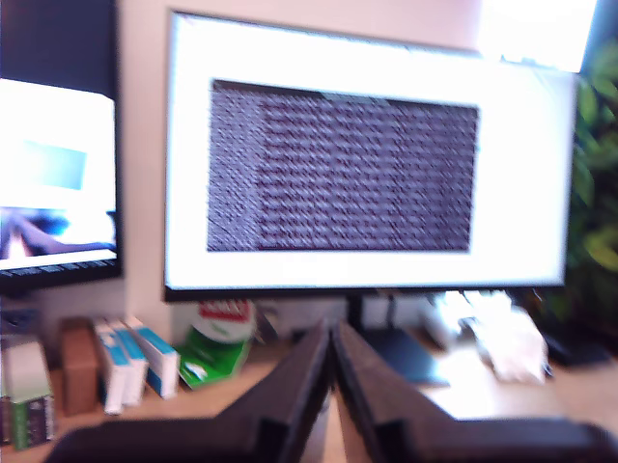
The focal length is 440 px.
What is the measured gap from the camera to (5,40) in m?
0.425

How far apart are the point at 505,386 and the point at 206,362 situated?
37.0 cm

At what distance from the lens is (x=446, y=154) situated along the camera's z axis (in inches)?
22.73

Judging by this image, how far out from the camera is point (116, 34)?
0.508m

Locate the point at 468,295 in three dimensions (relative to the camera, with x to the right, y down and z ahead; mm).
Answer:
(216, 81, 634)

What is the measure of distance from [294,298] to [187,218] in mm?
162

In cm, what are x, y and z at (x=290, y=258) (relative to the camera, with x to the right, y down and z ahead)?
(-3.6, 2.2, 53.5)

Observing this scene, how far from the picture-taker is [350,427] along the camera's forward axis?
0.100 meters

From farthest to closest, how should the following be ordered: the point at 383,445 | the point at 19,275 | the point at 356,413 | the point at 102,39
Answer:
the point at 102,39 → the point at 19,275 → the point at 356,413 → the point at 383,445

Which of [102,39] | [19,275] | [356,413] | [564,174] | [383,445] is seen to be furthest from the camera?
[564,174]

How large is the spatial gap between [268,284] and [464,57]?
383 mm

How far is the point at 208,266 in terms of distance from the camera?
0.507 m

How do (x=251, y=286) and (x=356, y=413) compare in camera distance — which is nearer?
(x=356, y=413)

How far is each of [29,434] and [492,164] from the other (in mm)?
614

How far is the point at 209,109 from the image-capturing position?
48.4 cm

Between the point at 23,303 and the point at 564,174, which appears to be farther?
the point at 564,174

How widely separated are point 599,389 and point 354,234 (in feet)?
1.129

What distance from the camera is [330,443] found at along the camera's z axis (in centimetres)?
42.6

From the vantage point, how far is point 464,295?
632 millimetres

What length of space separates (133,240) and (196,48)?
26.1 centimetres

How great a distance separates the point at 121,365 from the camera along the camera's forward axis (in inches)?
18.52

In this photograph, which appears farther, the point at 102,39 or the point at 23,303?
the point at 23,303

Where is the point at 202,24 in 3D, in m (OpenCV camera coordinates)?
(-0.126, -0.232, 0.471)
